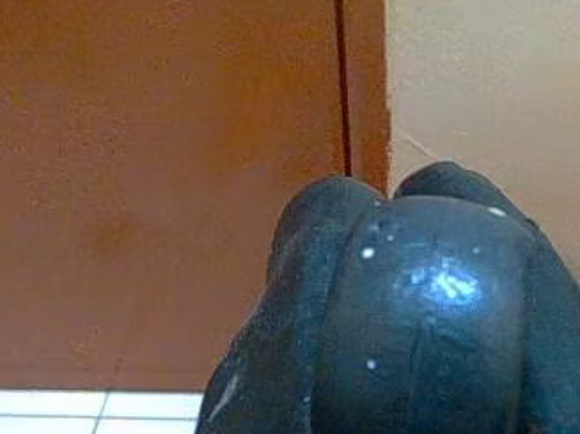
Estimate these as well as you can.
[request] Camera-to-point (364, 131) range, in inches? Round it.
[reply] 25 in
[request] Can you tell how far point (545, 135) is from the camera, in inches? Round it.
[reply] 24 in
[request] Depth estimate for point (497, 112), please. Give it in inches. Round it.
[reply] 24 in
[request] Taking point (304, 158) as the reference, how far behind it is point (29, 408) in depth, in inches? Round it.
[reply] 12 in
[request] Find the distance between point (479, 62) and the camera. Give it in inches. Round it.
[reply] 23 in
